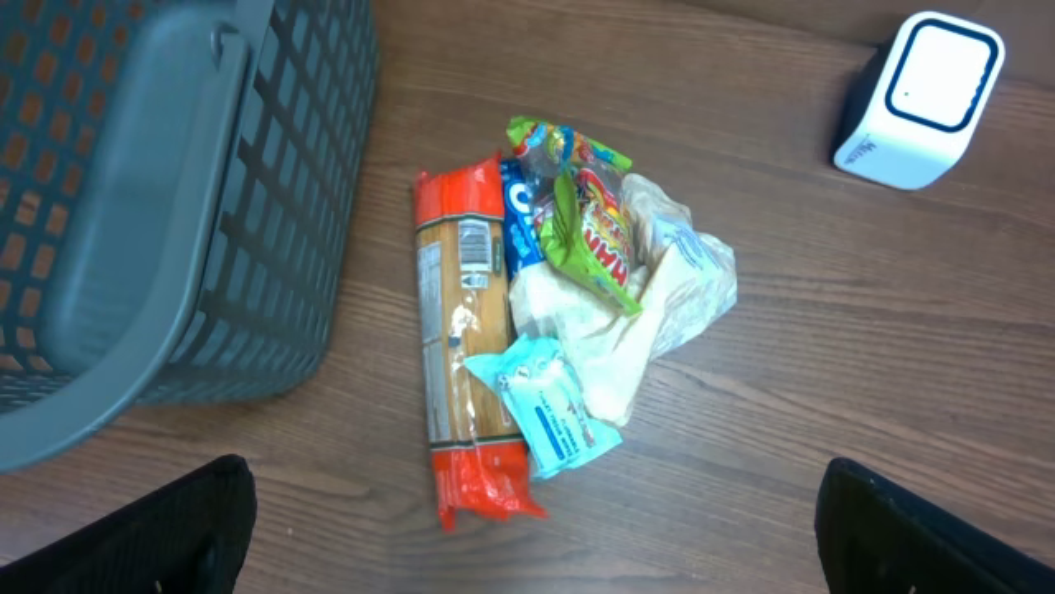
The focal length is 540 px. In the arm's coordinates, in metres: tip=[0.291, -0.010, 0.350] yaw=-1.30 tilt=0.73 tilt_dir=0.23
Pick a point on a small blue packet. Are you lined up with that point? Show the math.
Small blue packet: pixel (529, 373)
Going straight down, the gripper lands at: (508, 455)
Error right in the image ≈ 0.014 m
Error up in the image ≈ 0.058 m
Image right, in the arm's axes = (cos(yaw), sin(yaw)) = (cos(-1.30), sin(-1.30)) = (0.267, -0.964)
Image up, in the arm's axes = (-sin(yaw), cos(yaw)) = (0.964, 0.267)
Move = error right · image right + error up · image up = 0.014 · (0.267, -0.964) + 0.058 · (0.964, 0.267) = (0.060, 0.002) m
Goal = tip + move = (0.291, -0.010) + (0.060, 0.002) = (0.351, -0.008) m
Distance to move = √(0.060² + 0.002²) = 0.060 m
Lined up (within 0.02 m)? 0.060 ≥ 0.02, so no
